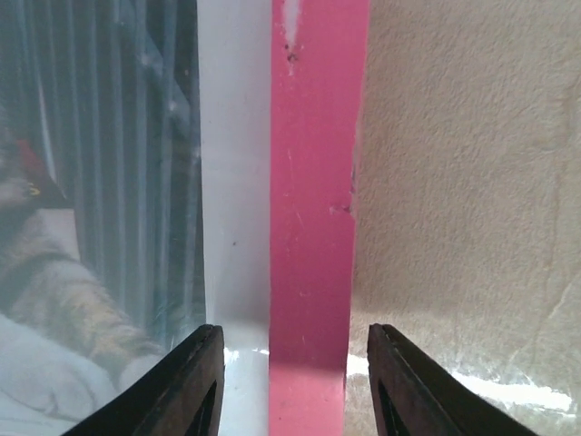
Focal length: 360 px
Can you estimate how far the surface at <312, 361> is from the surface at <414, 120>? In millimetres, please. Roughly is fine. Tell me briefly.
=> The surface at <414, 120> and the surface at <312, 361> are 68 mm apart.
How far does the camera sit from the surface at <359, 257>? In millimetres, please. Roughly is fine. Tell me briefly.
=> The surface at <359, 257> has a depth from the camera of 103 mm.
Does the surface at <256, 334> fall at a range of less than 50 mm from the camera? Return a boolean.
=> False
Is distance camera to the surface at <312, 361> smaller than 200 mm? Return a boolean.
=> True
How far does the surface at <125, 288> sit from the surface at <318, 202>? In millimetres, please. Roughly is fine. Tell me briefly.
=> From the surface at <318, 202> to the surface at <125, 288> it is 74 mm.
